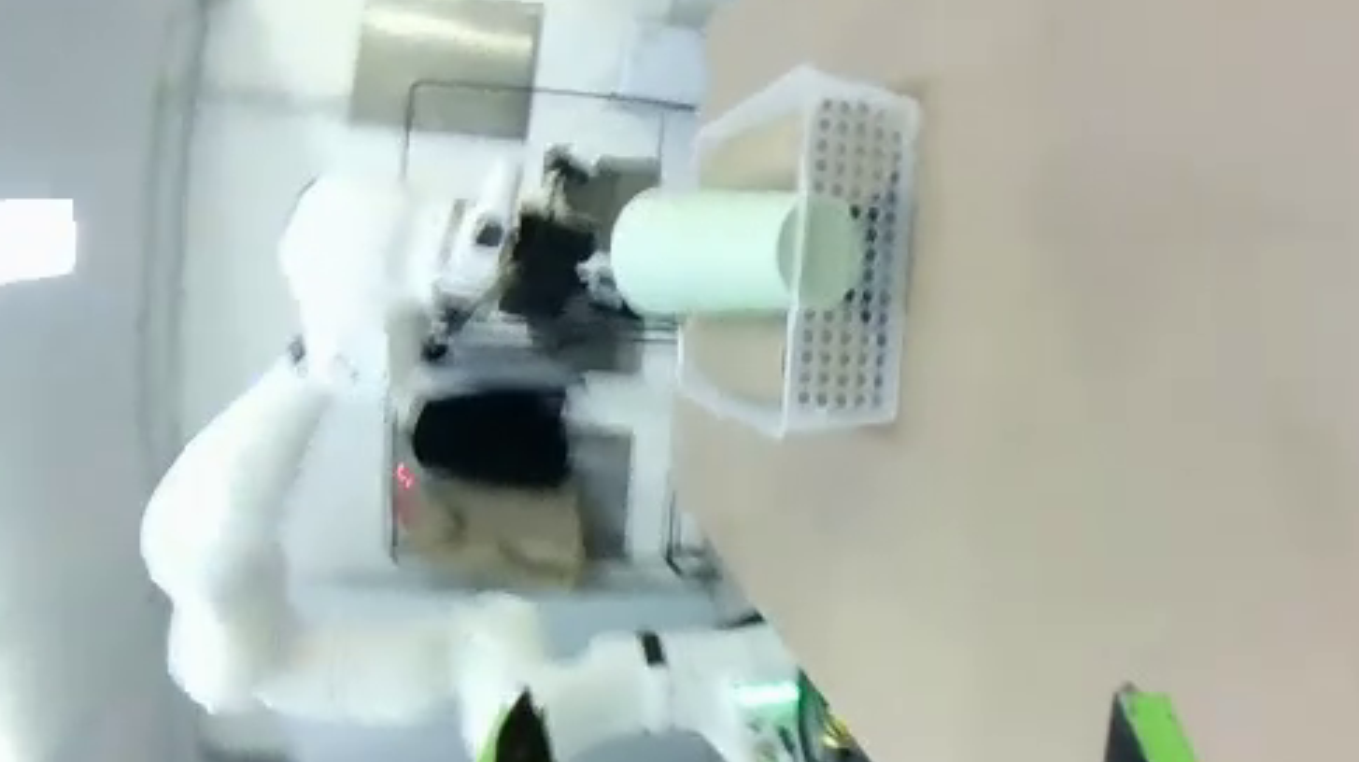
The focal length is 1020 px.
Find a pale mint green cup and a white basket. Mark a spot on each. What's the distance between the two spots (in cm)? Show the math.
Pale mint green cup: at (690, 253), depth ≈ 59.9 cm
White basket: at (858, 127), depth ≈ 56.3 cm
Gap in the image plane ≈ 12.0 cm
Depth gap = 59.9 - 56.3 = 3.6 cm
Total distance = √(gap in the image plane² + depth gap²) = √(12.0² + 3.6²) = 12.5 cm
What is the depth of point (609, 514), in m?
4.342
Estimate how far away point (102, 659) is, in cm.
277.6
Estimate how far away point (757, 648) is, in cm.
115.4
